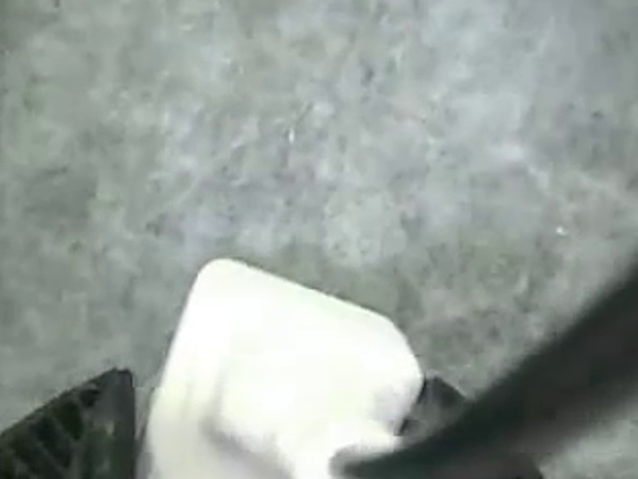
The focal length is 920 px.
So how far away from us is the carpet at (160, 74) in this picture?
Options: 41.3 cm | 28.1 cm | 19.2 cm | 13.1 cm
13.1 cm
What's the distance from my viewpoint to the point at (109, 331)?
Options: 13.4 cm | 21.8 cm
13.4 cm
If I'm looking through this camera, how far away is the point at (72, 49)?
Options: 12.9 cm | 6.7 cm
12.9 cm
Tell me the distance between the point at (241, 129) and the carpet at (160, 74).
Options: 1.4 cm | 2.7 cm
1.4 cm
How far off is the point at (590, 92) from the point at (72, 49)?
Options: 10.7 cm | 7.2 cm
7.2 cm
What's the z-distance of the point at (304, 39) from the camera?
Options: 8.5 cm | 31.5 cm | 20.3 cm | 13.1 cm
13.1 cm
